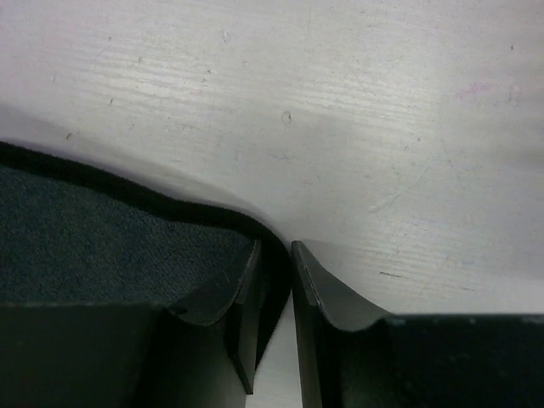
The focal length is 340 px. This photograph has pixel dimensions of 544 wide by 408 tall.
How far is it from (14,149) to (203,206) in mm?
93

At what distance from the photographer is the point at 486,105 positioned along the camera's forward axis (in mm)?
132

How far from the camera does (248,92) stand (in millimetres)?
141

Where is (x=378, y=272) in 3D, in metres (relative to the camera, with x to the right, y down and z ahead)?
(0.045, 0.028, 0.150)

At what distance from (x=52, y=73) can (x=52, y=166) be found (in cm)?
4.2

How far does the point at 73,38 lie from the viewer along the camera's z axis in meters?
0.14

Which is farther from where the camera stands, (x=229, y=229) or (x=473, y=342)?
(x=229, y=229)

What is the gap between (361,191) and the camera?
14.4cm

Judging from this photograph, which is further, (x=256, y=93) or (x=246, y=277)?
(x=256, y=93)

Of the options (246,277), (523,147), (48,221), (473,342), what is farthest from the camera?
(48,221)

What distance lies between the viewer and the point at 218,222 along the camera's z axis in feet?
0.51

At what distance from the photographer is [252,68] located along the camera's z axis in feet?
0.46

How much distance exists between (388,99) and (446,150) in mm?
32

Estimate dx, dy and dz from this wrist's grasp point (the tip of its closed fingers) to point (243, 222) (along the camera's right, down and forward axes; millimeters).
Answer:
(-15, -12, 2)

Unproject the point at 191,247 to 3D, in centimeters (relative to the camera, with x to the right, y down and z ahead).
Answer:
(-4.2, 1.9, 16.1)

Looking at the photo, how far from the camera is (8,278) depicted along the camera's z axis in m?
0.17

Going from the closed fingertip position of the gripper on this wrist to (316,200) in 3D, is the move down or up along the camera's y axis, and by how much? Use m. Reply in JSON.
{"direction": "up", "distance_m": 0.022}

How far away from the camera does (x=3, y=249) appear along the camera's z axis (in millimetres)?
171

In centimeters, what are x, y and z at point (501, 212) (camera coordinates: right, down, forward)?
(9.4, 0.1, 14.0)

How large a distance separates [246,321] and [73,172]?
127 mm

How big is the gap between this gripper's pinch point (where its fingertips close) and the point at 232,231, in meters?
0.02

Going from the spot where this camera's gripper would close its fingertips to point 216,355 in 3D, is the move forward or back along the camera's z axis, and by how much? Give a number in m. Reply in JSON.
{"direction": "back", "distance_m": 0.099}

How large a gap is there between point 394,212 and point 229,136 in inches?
3.11

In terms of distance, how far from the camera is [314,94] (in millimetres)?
138

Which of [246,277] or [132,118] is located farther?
[132,118]

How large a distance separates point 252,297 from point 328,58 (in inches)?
3.96

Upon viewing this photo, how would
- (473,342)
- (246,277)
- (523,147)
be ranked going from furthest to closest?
1. (523,147)
2. (246,277)
3. (473,342)
